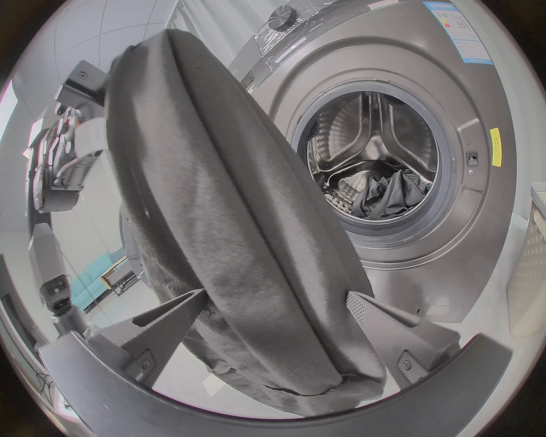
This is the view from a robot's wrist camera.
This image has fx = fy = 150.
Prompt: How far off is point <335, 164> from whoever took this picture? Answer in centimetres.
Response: 53.5 centimetres.

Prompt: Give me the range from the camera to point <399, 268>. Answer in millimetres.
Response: 259 millimetres.

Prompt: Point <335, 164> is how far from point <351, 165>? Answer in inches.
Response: 2.5 inches.

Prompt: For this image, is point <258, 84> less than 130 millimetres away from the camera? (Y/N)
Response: N.

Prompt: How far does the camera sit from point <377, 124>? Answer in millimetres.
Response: 350 millimetres.

